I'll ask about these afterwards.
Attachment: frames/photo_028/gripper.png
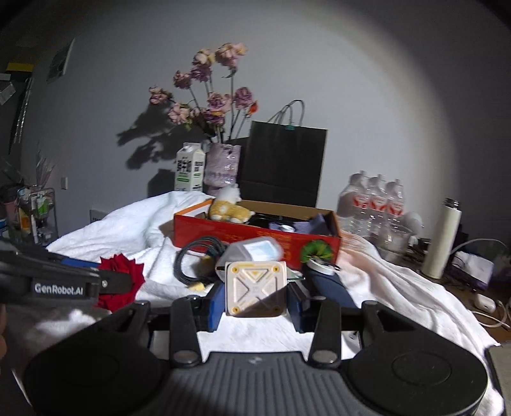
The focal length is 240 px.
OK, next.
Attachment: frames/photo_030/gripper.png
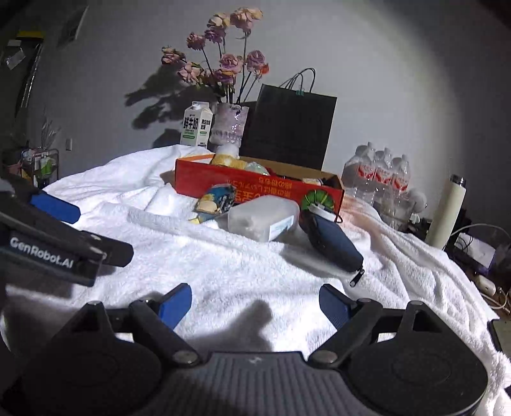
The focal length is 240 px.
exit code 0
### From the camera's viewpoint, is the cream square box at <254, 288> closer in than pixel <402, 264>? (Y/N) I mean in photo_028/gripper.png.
Y

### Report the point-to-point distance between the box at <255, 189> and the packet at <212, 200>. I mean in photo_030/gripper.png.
89mm

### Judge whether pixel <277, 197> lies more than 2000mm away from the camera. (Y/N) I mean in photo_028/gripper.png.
N

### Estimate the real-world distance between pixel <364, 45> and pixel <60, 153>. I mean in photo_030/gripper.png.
1980mm

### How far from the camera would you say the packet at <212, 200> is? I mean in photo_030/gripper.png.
367mm

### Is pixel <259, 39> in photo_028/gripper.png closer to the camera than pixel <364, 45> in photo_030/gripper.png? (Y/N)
N

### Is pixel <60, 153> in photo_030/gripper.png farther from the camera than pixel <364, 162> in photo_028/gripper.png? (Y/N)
Y

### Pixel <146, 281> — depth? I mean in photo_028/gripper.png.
315mm

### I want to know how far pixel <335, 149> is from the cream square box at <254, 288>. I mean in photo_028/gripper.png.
748mm

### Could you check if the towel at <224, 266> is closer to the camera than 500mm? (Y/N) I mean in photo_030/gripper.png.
Y

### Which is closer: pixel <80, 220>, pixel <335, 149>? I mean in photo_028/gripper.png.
pixel <335, 149>

